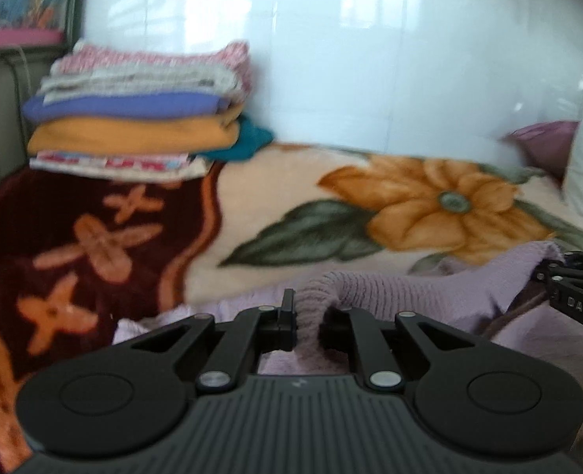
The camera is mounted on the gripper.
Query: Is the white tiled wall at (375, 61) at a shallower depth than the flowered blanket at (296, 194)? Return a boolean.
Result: False
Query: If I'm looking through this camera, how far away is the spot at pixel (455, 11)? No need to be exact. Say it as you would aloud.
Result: Fifty-two centimetres
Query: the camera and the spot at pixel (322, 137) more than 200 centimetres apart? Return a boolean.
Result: False
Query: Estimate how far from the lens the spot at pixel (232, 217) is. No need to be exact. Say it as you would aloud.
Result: Forty-one centimetres
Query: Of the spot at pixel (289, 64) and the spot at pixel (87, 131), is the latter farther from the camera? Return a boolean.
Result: False
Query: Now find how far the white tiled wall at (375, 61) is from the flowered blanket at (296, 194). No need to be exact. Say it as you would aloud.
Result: Forty-five centimetres
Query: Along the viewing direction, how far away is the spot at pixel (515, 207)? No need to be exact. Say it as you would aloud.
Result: Forty-nine centimetres
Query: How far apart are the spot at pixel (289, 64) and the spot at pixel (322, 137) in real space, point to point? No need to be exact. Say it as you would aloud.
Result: Twenty-one centimetres
